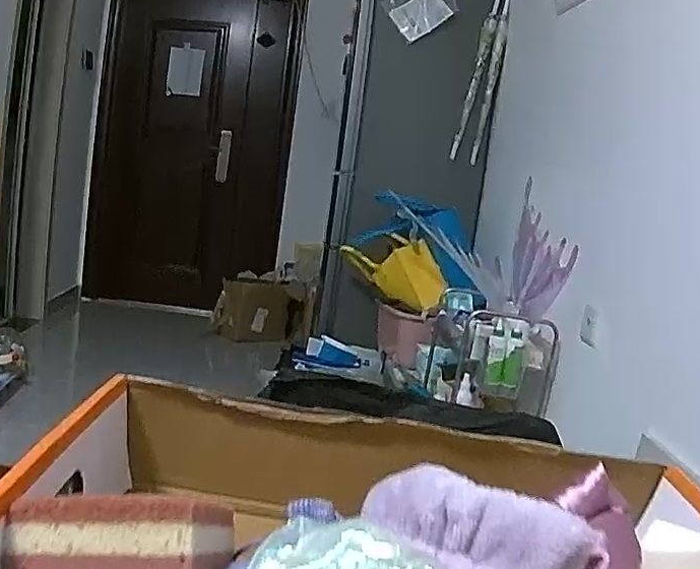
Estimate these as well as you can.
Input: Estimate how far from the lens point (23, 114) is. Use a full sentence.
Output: The distance from the camera to point (23, 114) is 3.40 m.
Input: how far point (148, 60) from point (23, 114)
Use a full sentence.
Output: The distance from point (148, 60) to point (23, 114) is 1.19 m.
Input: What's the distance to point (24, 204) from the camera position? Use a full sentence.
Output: Relative to the camera, point (24, 204) sits at a depth of 3.56 m.
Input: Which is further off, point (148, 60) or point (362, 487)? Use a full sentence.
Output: Of point (148, 60) and point (362, 487), the one farther from the camera is point (148, 60).
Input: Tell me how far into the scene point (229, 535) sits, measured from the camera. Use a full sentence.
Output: In camera coordinates, point (229, 535) has a depth of 0.27 m.
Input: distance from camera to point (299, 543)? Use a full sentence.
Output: The depth of point (299, 543) is 0.22 m.
